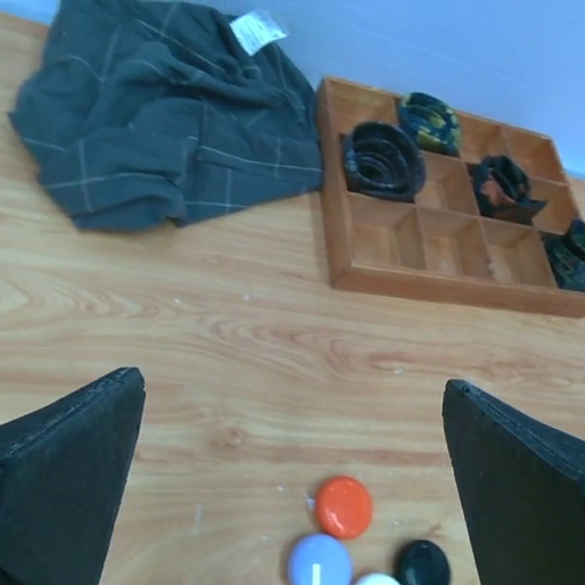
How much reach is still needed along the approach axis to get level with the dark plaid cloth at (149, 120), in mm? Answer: About 342 millimeters.
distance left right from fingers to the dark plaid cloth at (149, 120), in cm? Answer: Left 13.2 centimeters.
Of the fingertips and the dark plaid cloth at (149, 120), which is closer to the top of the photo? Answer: The dark plaid cloth at (149, 120).
